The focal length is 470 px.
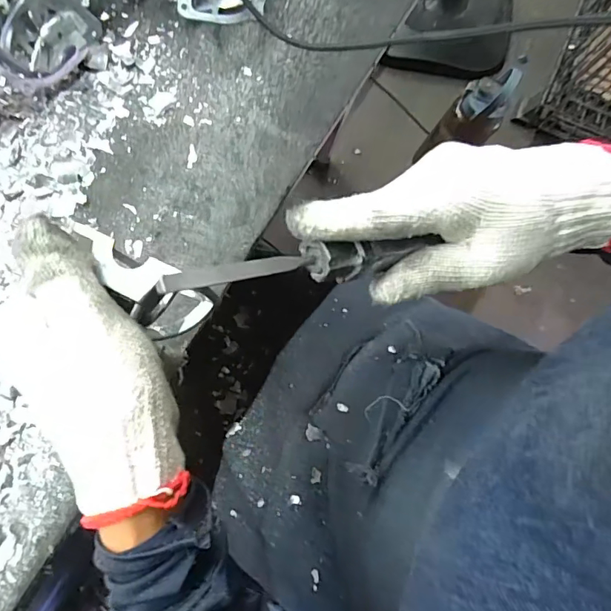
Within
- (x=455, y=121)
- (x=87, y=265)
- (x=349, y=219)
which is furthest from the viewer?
(x=455, y=121)

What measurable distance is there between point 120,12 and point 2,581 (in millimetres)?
487

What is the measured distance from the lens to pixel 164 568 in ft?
0.693

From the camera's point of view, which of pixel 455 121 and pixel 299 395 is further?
pixel 455 121

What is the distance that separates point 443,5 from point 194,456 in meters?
1.473

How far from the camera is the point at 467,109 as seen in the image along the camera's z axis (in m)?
1.099

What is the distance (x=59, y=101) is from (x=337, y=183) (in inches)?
37.80

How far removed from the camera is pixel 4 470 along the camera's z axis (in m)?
0.306

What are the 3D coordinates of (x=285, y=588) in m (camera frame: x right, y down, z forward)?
(-0.023, 0.235, 0.404)

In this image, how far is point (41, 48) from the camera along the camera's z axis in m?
0.365

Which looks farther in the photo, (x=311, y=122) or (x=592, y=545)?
(x=311, y=122)

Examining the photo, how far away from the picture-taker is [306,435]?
42.6cm

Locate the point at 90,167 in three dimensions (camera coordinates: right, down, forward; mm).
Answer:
(-186, -119, 369)

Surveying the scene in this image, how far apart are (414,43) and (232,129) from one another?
121.7 cm

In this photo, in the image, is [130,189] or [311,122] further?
[311,122]

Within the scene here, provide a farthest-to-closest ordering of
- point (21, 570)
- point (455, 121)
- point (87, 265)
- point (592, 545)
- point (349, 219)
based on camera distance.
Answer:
point (455, 121)
point (21, 570)
point (349, 219)
point (87, 265)
point (592, 545)

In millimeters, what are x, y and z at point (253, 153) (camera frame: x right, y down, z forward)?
(-50, -133, 401)

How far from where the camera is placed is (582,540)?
0.592 ft

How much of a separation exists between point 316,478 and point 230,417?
0.103m

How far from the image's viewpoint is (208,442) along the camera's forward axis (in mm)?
480

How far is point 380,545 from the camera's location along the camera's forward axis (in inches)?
13.44

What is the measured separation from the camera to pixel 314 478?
41.5 cm

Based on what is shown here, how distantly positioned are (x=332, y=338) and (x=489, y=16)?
1445 millimetres
